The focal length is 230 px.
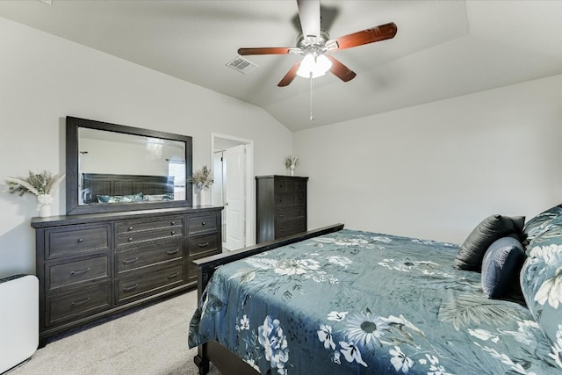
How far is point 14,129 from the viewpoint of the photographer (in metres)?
2.12

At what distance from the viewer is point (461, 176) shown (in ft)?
10.2

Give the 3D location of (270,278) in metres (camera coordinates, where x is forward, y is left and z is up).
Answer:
(1.38, 0.06, -0.56)

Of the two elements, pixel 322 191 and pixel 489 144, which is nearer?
pixel 489 144

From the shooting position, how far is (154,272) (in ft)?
8.50

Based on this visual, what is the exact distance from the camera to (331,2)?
1941 millimetres

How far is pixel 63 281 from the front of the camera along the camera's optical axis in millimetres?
2043

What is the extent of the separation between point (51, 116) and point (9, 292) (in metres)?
1.65

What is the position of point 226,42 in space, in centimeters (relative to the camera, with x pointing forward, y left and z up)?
(248, 59, 158)

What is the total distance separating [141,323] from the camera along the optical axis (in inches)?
88.2

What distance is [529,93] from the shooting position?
267cm

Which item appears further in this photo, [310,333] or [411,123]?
[411,123]

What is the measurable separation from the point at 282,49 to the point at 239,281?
1938 mm

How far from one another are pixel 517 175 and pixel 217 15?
3.80 m

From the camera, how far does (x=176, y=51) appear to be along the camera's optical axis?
265 cm

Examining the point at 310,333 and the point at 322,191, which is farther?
the point at 322,191

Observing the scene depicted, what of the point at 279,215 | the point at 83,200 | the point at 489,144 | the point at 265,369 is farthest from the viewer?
the point at 279,215

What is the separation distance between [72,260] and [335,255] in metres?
2.38

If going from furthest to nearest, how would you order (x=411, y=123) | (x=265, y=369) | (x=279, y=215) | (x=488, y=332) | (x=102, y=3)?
(x=279, y=215) → (x=411, y=123) → (x=102, y=3) → (x=265, y=369) → (x=488, y=332)

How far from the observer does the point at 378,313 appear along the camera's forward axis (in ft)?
3.40

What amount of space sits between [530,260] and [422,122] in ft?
9.31

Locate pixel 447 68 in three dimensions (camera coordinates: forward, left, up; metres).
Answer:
(2.73, -2.00, 1.44)

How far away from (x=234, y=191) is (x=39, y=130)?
113 inches
